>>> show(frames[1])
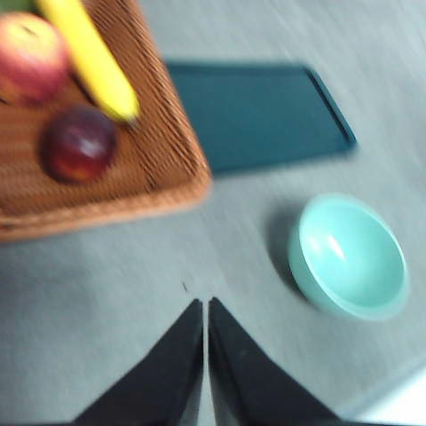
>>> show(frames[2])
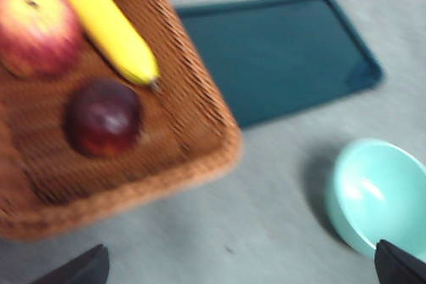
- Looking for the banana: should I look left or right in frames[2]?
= left
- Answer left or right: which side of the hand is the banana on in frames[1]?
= left
